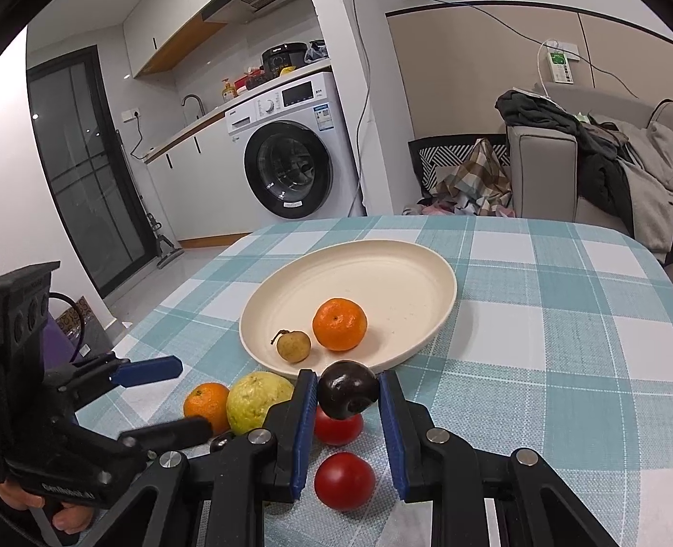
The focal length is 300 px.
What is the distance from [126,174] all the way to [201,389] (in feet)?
9.093

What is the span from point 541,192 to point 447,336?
0.915 metres

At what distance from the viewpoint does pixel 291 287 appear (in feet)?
1.093

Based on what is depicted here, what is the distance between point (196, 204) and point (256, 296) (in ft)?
7.455

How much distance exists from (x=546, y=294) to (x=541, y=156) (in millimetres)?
815

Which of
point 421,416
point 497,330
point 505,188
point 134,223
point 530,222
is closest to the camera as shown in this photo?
point 421,416

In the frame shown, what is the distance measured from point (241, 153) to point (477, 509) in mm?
1747

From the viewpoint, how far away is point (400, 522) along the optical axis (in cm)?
11.3

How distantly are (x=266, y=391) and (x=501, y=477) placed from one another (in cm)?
13.8

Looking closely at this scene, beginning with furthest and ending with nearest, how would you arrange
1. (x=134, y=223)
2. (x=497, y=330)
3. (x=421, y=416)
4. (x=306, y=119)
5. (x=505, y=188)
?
(x=134, y=223)
(x=505, y=188)
(x=306, y=119)
(x=497, y=330)
(x=421, y=416)

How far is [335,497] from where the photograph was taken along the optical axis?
11.6 centimetres

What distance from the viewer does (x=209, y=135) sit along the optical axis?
1.766 m

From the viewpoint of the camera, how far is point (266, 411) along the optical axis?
0.506ft

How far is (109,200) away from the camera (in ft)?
6.427

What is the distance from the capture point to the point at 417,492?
2.25 inches

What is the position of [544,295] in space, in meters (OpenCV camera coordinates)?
(0.200, 0.016, 0.235)

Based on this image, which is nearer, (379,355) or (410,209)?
(379,355)

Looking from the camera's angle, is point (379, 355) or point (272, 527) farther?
point (379, 355)

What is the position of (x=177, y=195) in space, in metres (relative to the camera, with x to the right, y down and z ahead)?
(-1.388, -0.716, 2.277)

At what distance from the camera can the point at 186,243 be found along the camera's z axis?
2.586 metres

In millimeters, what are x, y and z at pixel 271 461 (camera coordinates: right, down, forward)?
(-18, 50, 67)

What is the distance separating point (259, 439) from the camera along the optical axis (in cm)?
7.0

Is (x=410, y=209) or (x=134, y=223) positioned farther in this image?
(x=134, y=223)
